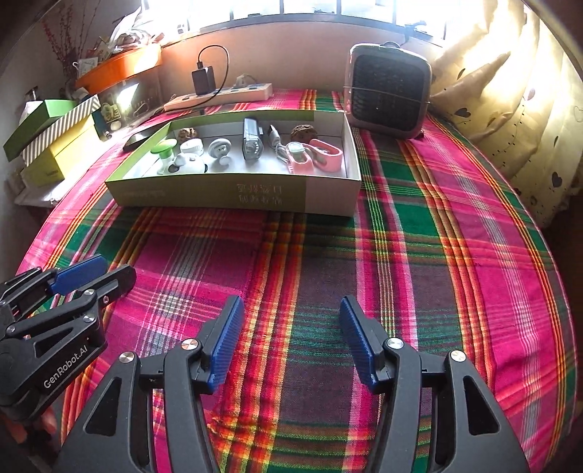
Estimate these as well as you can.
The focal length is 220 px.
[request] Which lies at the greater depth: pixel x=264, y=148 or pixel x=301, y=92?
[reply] I think pixel x=301, y=92.
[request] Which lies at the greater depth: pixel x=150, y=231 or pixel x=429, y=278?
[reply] I think pixel x=150, y=231.
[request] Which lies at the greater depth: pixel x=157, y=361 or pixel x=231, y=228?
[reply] I think pixel x=231, y=228.
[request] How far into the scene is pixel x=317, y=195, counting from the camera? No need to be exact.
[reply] Maybe 0.16 m.
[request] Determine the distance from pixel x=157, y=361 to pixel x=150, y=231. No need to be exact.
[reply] approx 0.14 m
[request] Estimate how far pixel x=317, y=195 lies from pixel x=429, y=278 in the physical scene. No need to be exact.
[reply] My estimate is 0.10 m.
